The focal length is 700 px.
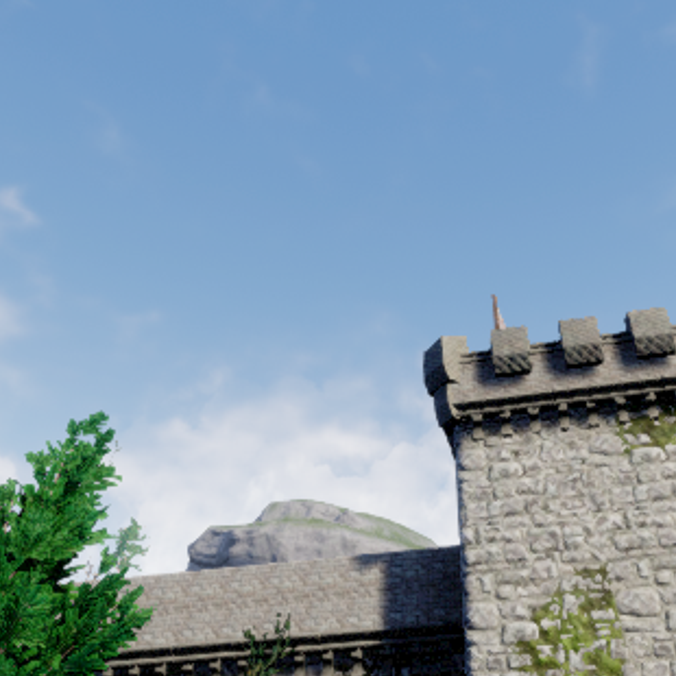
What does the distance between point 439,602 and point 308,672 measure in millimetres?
4939

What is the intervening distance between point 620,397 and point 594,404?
920mm

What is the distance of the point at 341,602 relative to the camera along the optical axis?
25517 mm

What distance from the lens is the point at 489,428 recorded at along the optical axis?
80.7 ft

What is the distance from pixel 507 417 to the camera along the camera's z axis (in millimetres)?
24242

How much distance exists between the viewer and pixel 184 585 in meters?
27.9

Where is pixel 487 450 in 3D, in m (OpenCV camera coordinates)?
(5.34, 3.93, 24.17)

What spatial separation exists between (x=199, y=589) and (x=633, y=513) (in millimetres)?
15783

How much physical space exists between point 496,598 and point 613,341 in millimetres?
9643

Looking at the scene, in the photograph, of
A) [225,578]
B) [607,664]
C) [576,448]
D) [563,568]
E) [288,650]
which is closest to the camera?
[607,664]

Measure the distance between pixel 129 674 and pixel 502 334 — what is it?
1757 centimetres

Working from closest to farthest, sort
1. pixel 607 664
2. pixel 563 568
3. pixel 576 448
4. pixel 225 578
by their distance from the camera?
1. pixel 607 664
2. pixel 563 568
3. pixel 576 448
4. pixel 225 578

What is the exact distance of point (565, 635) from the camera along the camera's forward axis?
20.2 m

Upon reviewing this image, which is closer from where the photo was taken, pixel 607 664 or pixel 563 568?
pixel 607 664

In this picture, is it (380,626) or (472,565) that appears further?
(380,626)

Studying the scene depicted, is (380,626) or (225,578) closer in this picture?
(380,626)

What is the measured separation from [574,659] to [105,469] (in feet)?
54.2

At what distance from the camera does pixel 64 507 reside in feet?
25.9

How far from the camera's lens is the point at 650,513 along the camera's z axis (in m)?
21.2

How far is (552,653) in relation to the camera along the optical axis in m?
20.1

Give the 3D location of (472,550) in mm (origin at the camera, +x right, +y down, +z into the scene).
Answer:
(4422, 6733, 22458)

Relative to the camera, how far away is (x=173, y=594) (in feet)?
91.2

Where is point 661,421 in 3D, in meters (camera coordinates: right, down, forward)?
(11.04, 2.94, 22.65)
